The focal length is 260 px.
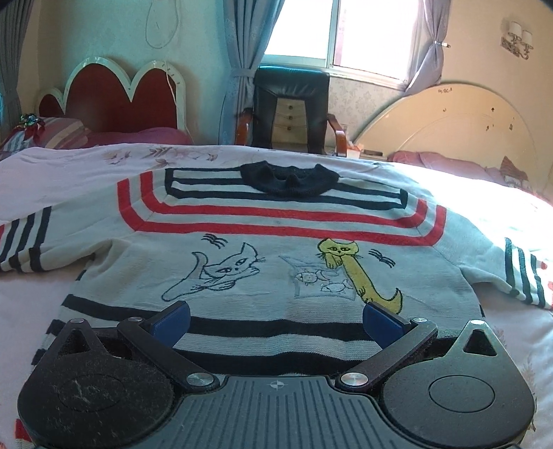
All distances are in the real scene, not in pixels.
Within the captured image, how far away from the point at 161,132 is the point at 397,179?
4.866 feet

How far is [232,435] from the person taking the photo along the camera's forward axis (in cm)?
4.3

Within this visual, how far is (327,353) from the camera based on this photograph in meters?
0.179

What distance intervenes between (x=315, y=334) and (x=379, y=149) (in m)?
1.714

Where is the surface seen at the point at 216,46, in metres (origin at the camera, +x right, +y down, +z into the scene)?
(-0.369, -1.109, 1.332)

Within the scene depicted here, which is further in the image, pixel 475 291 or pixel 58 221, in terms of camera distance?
pixel 58 221

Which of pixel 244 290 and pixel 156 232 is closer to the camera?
pixel 244 290

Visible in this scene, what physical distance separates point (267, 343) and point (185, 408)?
0.146 m

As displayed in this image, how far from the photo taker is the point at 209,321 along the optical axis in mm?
201

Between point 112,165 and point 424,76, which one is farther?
point 424,76

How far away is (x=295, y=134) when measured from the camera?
59.30 inches

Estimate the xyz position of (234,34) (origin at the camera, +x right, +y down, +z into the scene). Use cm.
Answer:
(-23.4, -107.4, 119.2)

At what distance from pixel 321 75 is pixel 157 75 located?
1.010 metres

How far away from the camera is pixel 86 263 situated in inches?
9.49

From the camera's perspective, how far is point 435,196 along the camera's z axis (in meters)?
0.435

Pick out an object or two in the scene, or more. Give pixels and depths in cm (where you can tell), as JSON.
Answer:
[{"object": "red headboard", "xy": [119, 99], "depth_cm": 141.2}, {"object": "bright window", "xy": [347, 28]}, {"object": "small grey knit sweater", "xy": [270, 264], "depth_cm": 26.5}, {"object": "black armchair", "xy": [291, 106], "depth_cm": 143.8}, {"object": "pale floral sheet", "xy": [101, 162], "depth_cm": 45.2}, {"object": "cream round headboard", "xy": [453, 120], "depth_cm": 144.5}]

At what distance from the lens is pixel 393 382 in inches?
2.18

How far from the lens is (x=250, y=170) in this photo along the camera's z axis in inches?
16.41
